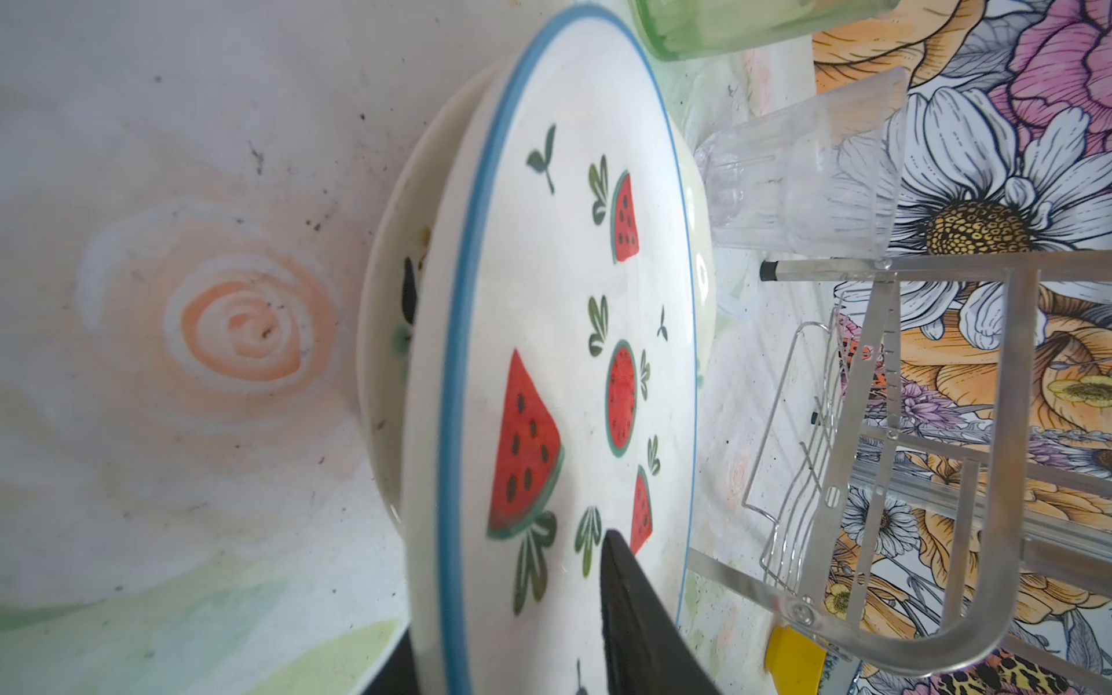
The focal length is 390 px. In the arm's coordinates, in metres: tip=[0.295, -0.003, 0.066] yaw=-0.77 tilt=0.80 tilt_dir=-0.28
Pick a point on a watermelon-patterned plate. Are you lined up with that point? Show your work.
Watermelon-patterned plate: at (550, 425)
Spot straight below the gripper: (535, 557)
Offset right in the picture ≈ 0.012 m
Offset up in the picture ≈ 0.027 m
Picture right, in the arm's axes = (cos(yaw), sin(yaw)) = (cos(-0.77), sin(-0.77)) = (0.718, -0.696)
Picture up, in the arm's axes = (-sin(yaw), cos(yaw)) = (0.696, 0.718)
Move = offset right × picture right + offset up × picture up = 0.012 × (0.718, -0.696) + 0.027 × (0.696, 0.718) = (0.027, 0.011) m
Goal = tip + move = (0.295, -0.003) + (0.027, 0.011) = (0.322, 0.008) m
Length of the move = √(0.027² + 0.011²) = 0.029 m
Lined up (within 0.02 m)? 0.029 ≥ 0.02, so no
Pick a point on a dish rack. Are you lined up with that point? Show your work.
Dish rack: at (851, 452)
Spot straight below the gripper: (535, 557)
Offset right in the picture ≈ 0.242 m
Offset up in the picture ≈ -0.036 m, after correcting for the viewing angle (in raw pixels, the point is above the landing spot)
Picture right, in the arm's axes = (cos(yaw), sin(yaw)) = (cos(-0.77), sin(-0.77)) = (0.718, -0.696)
Picture up, in the arm's axes = (-sin(yaw), cos(yaw)) = (0.696, 0.718)
Move = offset right × picture right + offset up × picture up = 0.242 × (0.718, -0.696) + (-0.036) × (0.696, 0.718) = (0.149, -0.194) m
Goal = tip + move = (0.295, -0.003) + (0.149, -0.194) = (0.444, -0.197) m
Length of the move = √(0.149² + (-0.194)²) = 0.245 m
Lined up (within 0.02 m)? 0.245 ≥ 0.02, so no
